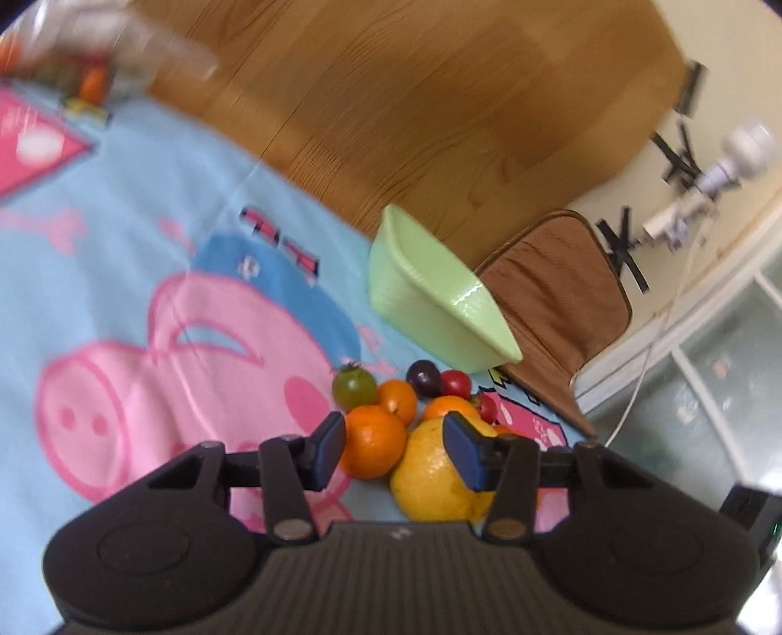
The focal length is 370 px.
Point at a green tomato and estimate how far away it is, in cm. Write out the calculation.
Pixel: (352, 385)
Edges: (332, 392), (375, 378)
Size in pixels = sqrt((375 - 332)^2 + (392 - 378)^2) = 45 px
Actual size ≈ 2.5 cm
Distance = focal length * actual size / size in pixels = 370 * 2.5 / 45 = 20.6 cm
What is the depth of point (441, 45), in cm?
30.6
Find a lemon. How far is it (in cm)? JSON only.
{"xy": [434, 474], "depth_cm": 16.5}
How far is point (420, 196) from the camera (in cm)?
45.9
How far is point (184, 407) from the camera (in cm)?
13.3
